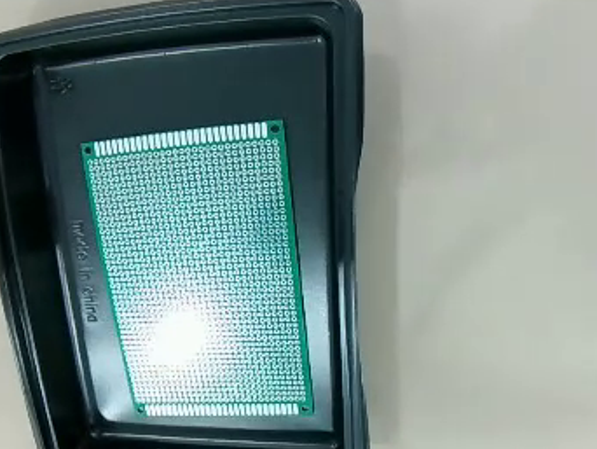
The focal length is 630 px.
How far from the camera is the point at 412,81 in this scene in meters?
0.21

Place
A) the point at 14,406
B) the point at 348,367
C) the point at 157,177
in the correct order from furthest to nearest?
the point at 14,406
the point at 157,177
the point at 348,367

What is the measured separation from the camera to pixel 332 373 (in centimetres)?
24.1

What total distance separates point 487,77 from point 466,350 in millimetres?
104

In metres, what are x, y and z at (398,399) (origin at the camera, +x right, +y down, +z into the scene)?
(0.041, 0.071, 0.245)

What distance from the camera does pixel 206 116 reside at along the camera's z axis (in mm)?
225

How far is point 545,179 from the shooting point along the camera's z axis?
0.704 ft

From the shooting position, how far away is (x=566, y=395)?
0.23 metres

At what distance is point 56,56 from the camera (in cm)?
22.2

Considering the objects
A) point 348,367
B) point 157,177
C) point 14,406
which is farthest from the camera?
point 14,406

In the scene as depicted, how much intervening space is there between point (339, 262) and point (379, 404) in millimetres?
77

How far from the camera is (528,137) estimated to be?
21.2cm

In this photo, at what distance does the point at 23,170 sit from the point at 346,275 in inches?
5.07

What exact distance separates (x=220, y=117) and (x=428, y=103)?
2.92 inches

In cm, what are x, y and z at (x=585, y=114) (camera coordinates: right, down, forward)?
(10.2, -4.2, 20.6)

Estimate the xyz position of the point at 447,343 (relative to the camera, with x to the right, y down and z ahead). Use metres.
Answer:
(0.058, 0.046, 0.236)

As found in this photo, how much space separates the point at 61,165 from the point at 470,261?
162 mm

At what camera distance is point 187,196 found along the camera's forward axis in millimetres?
234

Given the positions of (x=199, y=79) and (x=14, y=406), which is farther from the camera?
(x=14, y=406)

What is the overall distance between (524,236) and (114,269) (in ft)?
0.53

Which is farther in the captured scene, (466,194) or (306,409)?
(306,409)

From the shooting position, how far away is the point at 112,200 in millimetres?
238
